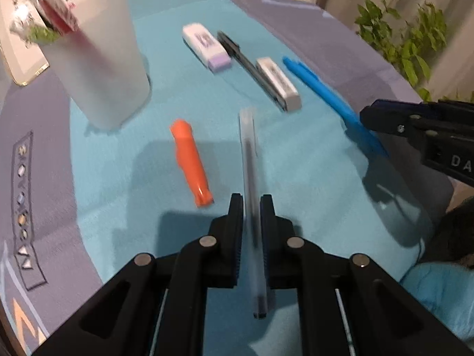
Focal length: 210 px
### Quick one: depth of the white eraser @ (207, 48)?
roughly 18.4 centimetres

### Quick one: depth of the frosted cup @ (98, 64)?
roughly 10.0 centimetres

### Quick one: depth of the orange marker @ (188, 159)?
roughly 13.2 centimetres

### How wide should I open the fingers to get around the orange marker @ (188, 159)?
roughly 1.5 centimetres

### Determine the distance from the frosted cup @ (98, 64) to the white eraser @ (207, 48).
roughly 10.9 centimetres

